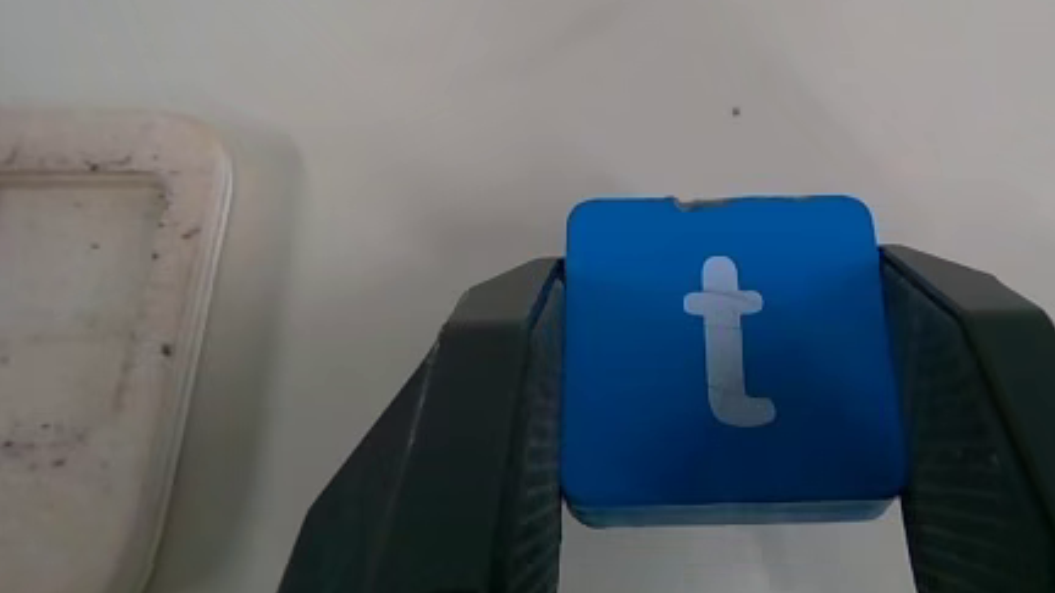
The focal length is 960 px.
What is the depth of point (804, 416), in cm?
8.9
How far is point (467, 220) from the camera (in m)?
0.129
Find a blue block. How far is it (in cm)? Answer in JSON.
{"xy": [728, 377], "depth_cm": 9.1}
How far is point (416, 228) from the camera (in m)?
0.128
